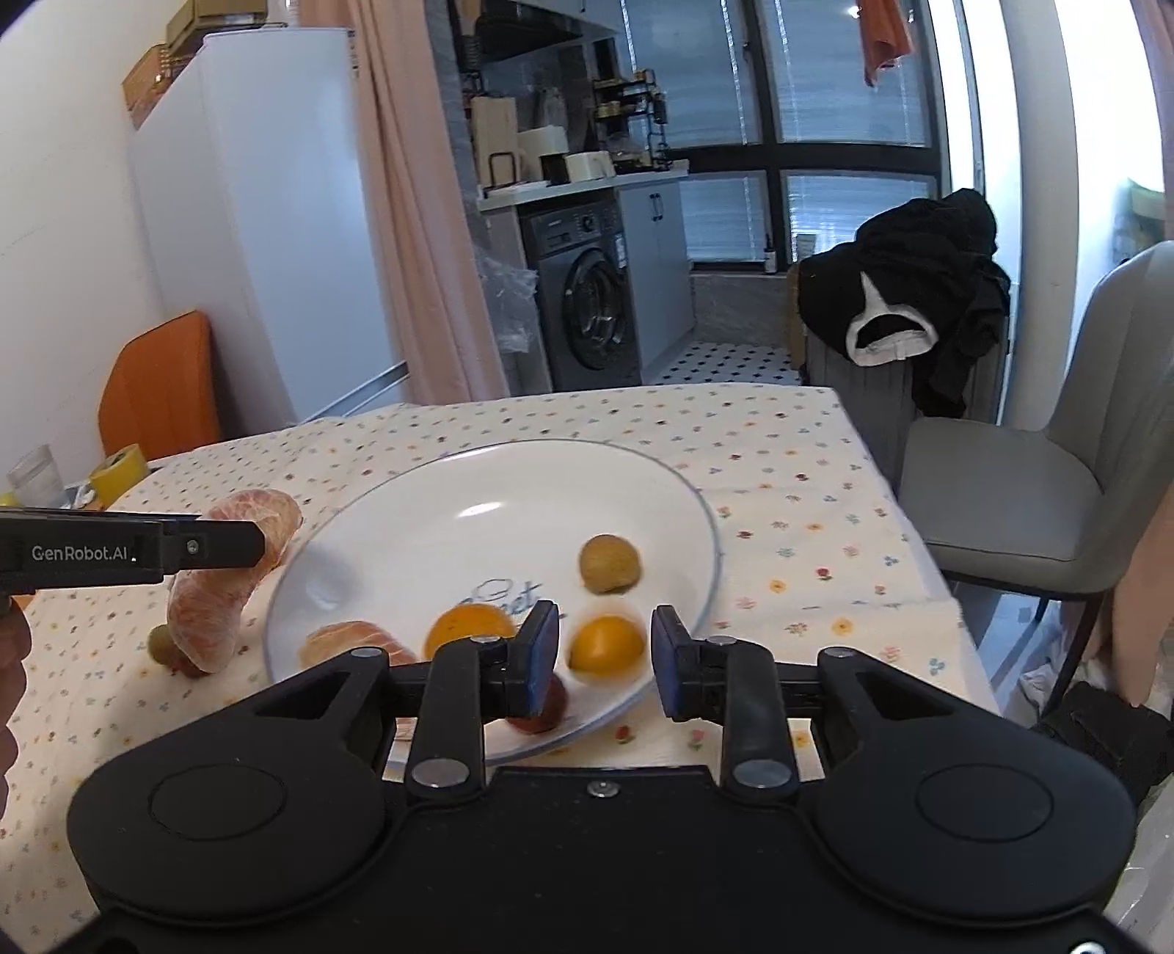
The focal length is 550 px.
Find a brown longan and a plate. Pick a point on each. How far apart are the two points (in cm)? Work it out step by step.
Brown longan: pixel (610, 563), depth ≈ 23.7 cm
Plate: pixel (682, 508), depth ≈ 24.6 cm
Gap in the image plane ≈ 4.0 cm
Depth gap = 24.6 − 23.7 = 0.9 cm
Total distance = √(gap in the image plane² + depth gap²) = √(4.0² + 0.9²) = 4.1 cm
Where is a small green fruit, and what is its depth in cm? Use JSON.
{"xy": [157, 644], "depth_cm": 23.1}
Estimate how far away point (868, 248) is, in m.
0.917
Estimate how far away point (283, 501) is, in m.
0.218
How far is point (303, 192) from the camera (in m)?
0.875
